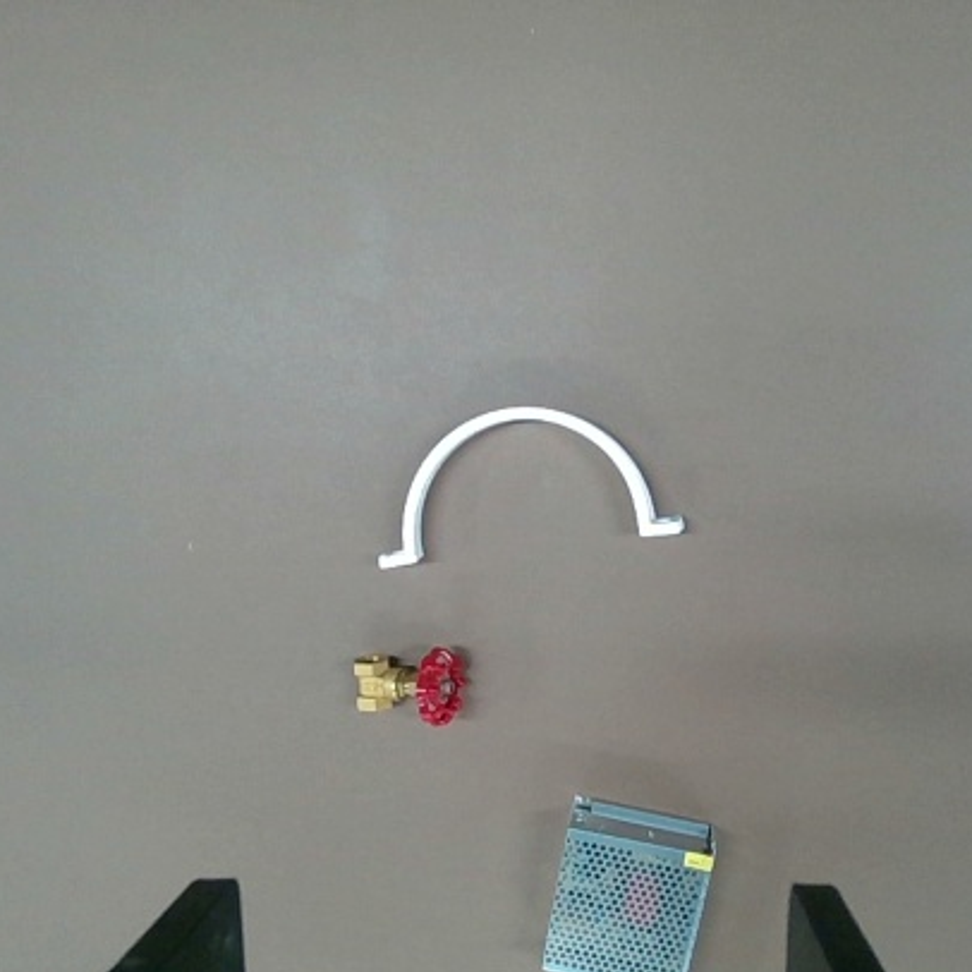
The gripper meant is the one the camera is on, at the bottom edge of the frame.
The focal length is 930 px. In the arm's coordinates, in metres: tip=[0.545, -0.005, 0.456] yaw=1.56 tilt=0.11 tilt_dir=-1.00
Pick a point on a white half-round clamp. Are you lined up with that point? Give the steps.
White half-round clamp: pixel (652, 525)
Going straight down, the gripper lands at: (619, 576)
Offset right in the image ~ 0.023 m
Offset up in the image ~ 0.035 m
Image right, in the arm's axes = (cos(yaw), sin(yaw)) = (cos(1.56), sin(1.56)) = (0.011, 1.000)
Image up, in the arm's axes = (-sin(yaw), cos(yaw)) = (-1.000, 0.011)
Move = offset right * image right + offset up * image up = 0.023 * (0.011, 1.000) + 0.035 * (-1.000, 0.011) = (-0.035, 0.023) m
Target = tip + move = (0.545, -0.005) + (-0.035, 0.023) = (0.510, 0.018) m
Length of the move = sqrt((-0.035)**2 + 0.023**2) = 0.042 m
Lined up (within 0.02 m)? 0.042 >= 0.02, so no
